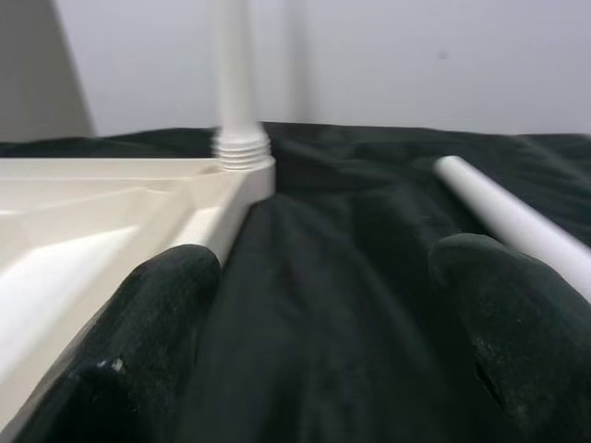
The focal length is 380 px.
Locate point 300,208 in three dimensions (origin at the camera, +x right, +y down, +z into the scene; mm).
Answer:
(5, -7, 309)

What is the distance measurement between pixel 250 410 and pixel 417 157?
32.3cm

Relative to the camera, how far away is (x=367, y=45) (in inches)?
18.68

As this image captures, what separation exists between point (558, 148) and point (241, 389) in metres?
0.461

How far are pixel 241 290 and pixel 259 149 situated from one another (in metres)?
0.158

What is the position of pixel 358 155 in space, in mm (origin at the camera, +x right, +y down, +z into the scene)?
(68, -65, 394)

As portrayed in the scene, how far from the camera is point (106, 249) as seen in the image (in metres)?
0.261

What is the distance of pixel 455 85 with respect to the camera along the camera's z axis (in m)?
0.485

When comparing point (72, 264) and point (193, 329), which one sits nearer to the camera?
point (193, 329)

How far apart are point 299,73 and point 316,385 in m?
0.429

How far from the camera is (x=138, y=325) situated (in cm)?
6.2

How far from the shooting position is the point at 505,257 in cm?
7.5

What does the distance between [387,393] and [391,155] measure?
29.2cm

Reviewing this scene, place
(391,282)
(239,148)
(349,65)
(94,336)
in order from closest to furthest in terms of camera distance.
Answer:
(94,336)
(391,282)
(239,148)
(349,65)

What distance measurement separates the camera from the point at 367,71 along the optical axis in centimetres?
48.8

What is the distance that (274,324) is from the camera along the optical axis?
18.6 centimetres

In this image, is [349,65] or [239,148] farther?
[349,65]

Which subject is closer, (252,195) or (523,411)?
(523,411)

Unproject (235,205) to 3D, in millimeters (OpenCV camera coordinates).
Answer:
(-46, -9, 289)

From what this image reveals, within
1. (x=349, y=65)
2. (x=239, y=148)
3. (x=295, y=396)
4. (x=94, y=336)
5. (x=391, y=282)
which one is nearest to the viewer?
(x=94, y=336)

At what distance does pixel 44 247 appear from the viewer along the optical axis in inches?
10.40

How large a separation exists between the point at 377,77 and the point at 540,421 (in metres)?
0.484

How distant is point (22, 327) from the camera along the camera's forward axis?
0.625 ft
